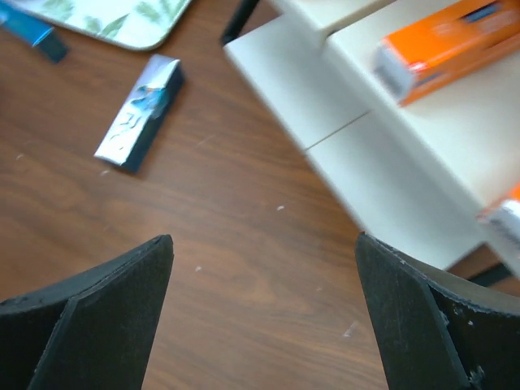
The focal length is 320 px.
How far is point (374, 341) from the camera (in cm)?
39.3
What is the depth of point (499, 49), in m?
0.229
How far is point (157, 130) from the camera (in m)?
0.502
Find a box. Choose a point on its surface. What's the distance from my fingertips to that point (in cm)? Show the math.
Where the fingertips would meet: pixel (263, 238), depth ≈ 14.9 cm
Box: pixel (125, 145), depth ≈ 45.5 cm
Forward = object depth − fingertip depth = 45.5 − 14.9 = 30.6 cm
Right of the fingertips ≈ -20.0 cm
Down from the fingertips ≈ -9.5 cm
Straight-line distance = √(forward² + right² + down²) = √(30.6² + (-20.0)² + (-9.5)²) = 37.8 cm
